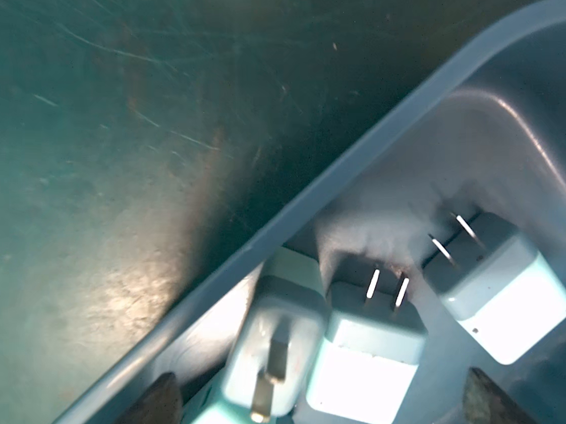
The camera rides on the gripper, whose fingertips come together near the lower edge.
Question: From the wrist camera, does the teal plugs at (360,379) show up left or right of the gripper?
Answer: It's right for the teal plugs at (360,379).

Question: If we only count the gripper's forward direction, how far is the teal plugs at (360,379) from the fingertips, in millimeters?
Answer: Roughly 37 millimeters ahead of the tips.

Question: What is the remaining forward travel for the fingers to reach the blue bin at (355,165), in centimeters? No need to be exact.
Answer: Around 2 centimeters forward.

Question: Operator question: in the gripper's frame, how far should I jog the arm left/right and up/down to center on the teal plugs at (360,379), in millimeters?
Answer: Go 14 millimeters right and 38 millimeters down.

